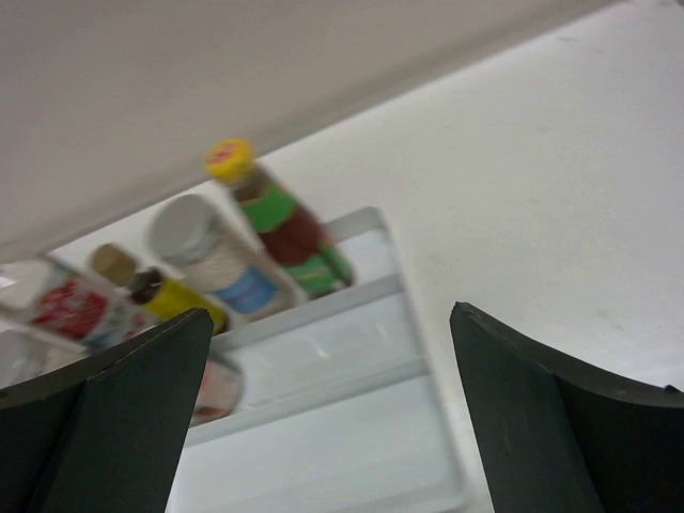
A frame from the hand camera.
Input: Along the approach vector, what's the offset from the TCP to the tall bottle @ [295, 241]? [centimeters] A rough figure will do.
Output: Looks like 14cm.
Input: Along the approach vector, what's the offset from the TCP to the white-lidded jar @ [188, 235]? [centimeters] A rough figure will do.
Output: Looks like 13cm.
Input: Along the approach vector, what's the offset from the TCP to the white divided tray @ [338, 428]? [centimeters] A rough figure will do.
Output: Looks like 4cm.
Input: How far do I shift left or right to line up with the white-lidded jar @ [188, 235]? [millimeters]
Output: It's 108mm left.
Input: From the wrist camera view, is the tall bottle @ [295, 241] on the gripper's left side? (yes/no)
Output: Yes
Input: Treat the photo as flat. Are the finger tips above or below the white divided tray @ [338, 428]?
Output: In the photo, the finger tips are above the white divided tray @ [338, 428].
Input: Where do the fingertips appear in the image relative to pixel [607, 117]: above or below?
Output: In the image, the fingertips are below pixel [607, 117].
